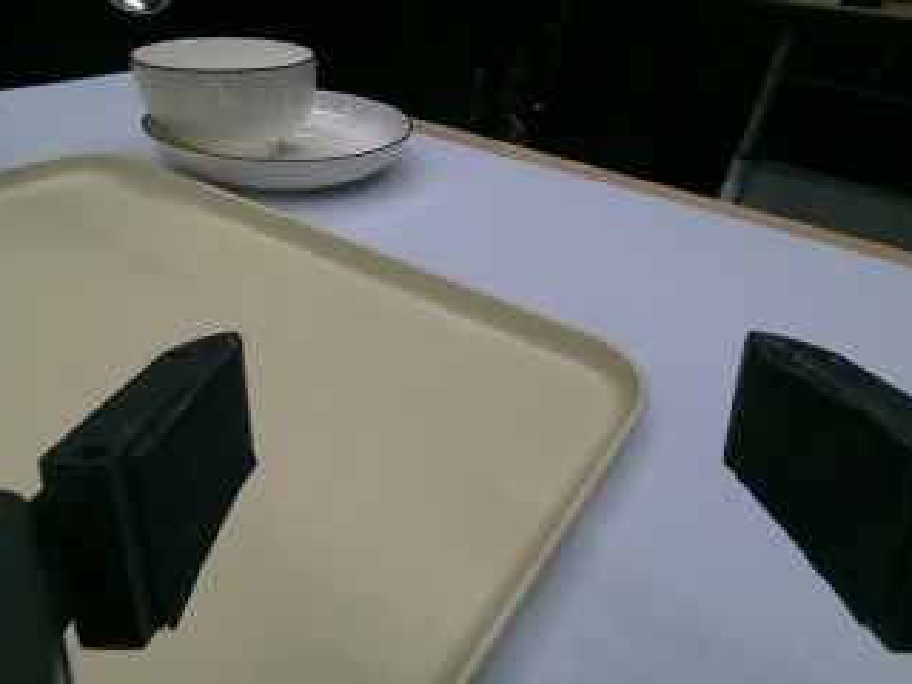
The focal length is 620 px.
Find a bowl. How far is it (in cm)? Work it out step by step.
Position in the image: (229, 89)
Endpoints: (143, 98), (312, 98)
Size in pixels = 312 - 143 = 169 px
True size: about 9.9 cm
Depth = focal length * true size / size in pixels = 620 * 9.9 / 169 = 36.3 cm
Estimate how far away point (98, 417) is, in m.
0.071
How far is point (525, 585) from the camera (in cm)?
15.9
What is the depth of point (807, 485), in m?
0.084
